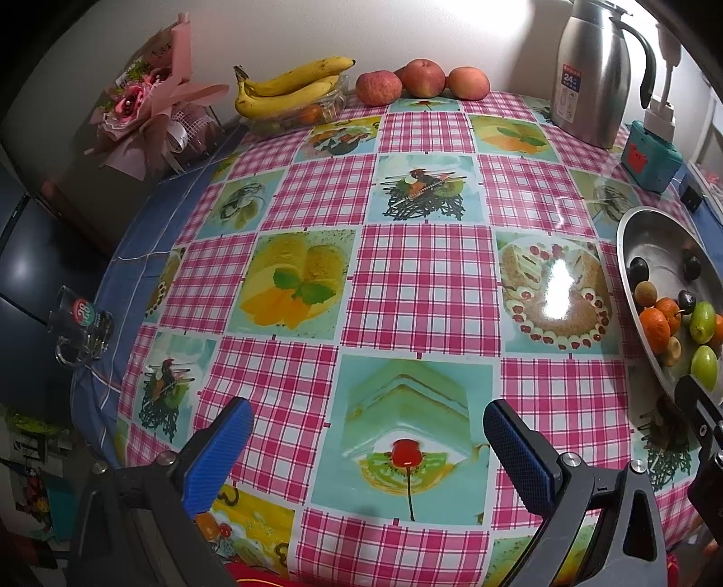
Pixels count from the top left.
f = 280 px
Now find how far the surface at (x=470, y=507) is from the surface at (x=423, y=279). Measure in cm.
Roughly 17.8 centimeters
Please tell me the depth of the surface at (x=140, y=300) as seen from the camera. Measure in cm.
Roughly 30.7 centimeters
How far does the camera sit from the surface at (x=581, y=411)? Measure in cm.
Roughly 15.2 centimeters
